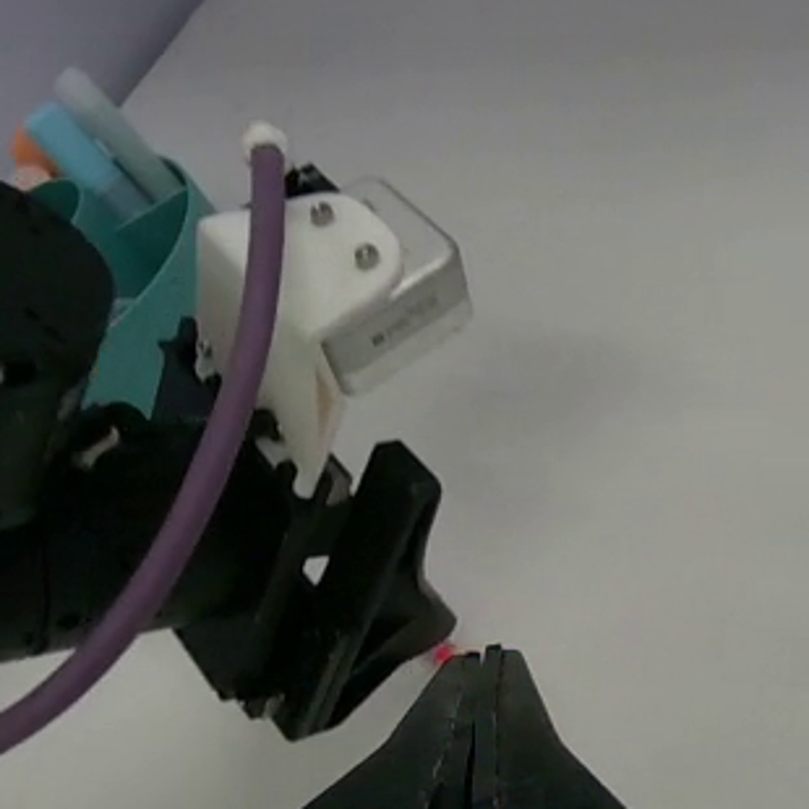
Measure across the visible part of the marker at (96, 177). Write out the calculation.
Actual size: about 6.6 cm
Edges: (35, 111), (132, 216)
Apparent size = sqrt((132 - 35)^2 + (216 - 111)^2) = 143 px
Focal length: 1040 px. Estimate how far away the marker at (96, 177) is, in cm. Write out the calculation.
Distance from the camera = focal length * actual size / apparent size = 1040 * 6.6 / 143 = 48.0 cm
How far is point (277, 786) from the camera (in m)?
0.416
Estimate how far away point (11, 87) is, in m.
0.730
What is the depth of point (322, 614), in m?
0.297
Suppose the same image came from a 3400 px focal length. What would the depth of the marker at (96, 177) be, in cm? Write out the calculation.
Distance from the camera = focal length * actual size / apparent size = 3400 * 6.6 / 143 = 156.9 cm
